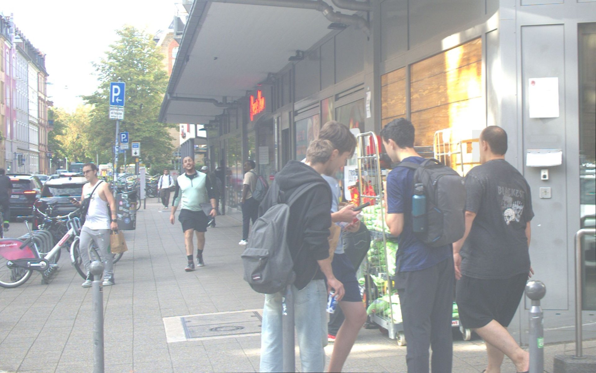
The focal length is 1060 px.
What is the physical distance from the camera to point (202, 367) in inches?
325

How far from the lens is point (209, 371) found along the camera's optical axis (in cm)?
809

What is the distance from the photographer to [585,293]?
7.05m

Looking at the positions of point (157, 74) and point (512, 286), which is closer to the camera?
point (512, 286)

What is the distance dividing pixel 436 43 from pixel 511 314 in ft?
13.6

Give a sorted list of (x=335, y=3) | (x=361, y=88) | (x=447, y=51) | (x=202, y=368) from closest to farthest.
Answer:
(x=202, y=368) → (x=447, y=51) → (x=335, y=3) → (x=361, y=88)

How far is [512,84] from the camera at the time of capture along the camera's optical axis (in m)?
8.09

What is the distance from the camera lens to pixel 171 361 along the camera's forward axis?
8572mm

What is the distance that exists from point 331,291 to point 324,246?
1.13 feet

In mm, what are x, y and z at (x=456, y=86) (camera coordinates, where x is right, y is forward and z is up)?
(1446, 9576, 861)

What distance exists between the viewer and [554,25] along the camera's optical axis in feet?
26.2

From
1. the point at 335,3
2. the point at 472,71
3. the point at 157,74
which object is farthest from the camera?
the point at 157,74

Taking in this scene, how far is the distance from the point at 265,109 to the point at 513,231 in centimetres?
1766

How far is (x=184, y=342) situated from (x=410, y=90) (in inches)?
145

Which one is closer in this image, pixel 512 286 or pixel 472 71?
pixel 512 286

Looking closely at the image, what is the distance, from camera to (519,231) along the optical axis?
6612 millimetres

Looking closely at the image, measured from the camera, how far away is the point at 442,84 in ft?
32.9

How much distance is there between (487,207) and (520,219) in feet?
0.74

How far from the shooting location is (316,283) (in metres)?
6.18

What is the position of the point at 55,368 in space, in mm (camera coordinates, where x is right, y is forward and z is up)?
(-1912, 8454, -1462)

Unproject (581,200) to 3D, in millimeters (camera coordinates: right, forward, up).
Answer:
(2141, 7977, -132)

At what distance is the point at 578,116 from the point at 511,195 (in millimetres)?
1625

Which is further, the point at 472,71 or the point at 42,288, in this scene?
the point at 42,288
